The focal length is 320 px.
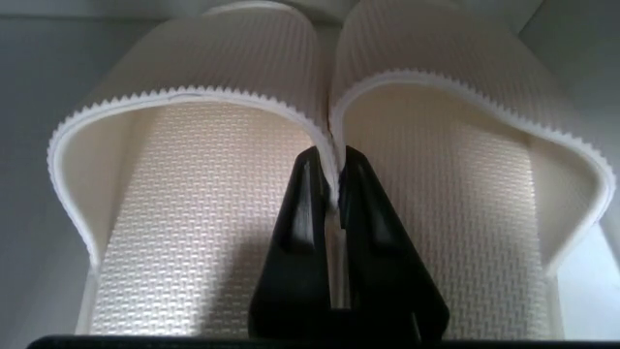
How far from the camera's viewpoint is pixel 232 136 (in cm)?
13.0

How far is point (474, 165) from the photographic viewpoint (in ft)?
0.411

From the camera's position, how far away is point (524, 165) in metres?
0.127

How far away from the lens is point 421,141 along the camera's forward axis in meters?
0.130

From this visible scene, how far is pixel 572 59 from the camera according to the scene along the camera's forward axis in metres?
0.152

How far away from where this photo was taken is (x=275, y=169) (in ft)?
0.403

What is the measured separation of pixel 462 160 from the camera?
0.415 ft

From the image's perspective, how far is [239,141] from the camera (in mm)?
128

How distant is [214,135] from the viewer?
130 mm
